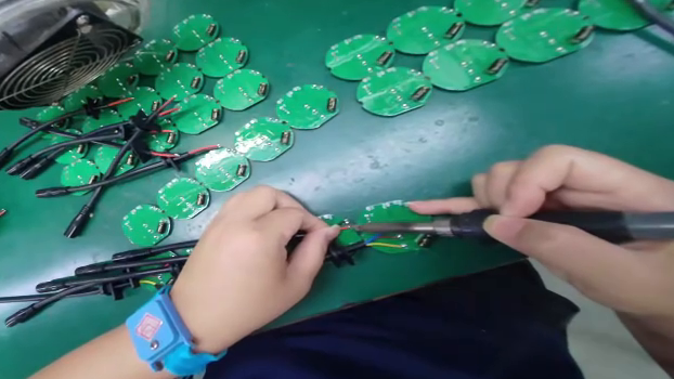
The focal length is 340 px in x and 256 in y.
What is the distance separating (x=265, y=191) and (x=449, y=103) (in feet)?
0.478

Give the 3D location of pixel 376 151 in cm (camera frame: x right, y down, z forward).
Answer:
(2.4, -3.5, 26.1)

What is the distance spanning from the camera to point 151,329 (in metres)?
0.161

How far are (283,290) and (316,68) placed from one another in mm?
206

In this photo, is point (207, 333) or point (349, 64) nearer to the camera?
point (207, 333)

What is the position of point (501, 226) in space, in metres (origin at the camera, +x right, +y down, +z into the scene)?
(0.067, 0.021, 0.192)

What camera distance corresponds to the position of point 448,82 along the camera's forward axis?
10.19 inches

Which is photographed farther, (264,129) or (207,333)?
(264,129)

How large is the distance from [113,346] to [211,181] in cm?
15.8

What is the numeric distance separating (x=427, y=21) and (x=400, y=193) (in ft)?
0.514

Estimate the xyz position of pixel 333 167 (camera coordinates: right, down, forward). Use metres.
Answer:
(-0.004, -0.021, 0.260)

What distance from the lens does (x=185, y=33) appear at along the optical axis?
26.4cm

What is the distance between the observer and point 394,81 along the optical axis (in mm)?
260

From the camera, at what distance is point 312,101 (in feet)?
0.852

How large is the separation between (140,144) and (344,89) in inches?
6.55

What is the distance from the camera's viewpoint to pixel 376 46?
261 millimetres

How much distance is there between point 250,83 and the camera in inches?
10.26

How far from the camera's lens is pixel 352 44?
262 millimetres

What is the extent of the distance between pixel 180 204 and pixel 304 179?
10.1 centimetres

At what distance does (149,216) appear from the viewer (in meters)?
0.252
